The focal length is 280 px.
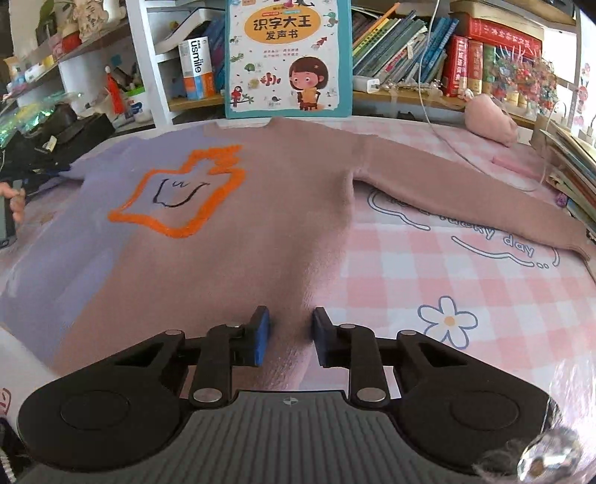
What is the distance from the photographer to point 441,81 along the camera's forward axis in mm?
445

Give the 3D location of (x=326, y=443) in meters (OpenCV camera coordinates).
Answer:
(0.007, 0.036, 0.042)

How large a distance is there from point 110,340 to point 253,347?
0.122m

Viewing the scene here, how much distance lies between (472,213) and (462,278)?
82mm

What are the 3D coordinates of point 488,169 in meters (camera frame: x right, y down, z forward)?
(0.273, -0.109, 0.297)

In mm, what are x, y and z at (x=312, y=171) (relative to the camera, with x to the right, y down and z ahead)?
(23, -76, 267)

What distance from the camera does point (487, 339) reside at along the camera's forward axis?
0.141 metres

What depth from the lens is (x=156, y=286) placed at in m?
0.176

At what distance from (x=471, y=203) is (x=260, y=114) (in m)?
0.404

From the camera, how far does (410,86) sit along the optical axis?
0.446 m

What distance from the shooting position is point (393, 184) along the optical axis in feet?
0.837

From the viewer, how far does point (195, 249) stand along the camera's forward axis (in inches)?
7.75

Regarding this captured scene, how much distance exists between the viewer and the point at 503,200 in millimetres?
225

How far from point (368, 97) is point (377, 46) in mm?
127

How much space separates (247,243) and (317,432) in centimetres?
15.8

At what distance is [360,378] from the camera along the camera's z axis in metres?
0.062

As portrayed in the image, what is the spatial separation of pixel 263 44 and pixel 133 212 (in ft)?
1.302

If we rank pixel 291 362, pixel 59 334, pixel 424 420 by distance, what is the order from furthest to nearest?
pixel 59 334 → pixel 291 362 → pixel 424 420

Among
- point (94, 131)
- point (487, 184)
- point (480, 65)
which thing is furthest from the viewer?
point (94, 131)

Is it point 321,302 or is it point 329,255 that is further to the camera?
point 329,255

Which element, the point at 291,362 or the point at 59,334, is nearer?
the point at 291,362

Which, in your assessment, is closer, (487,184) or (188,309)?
(188,309)

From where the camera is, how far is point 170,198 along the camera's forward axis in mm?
275
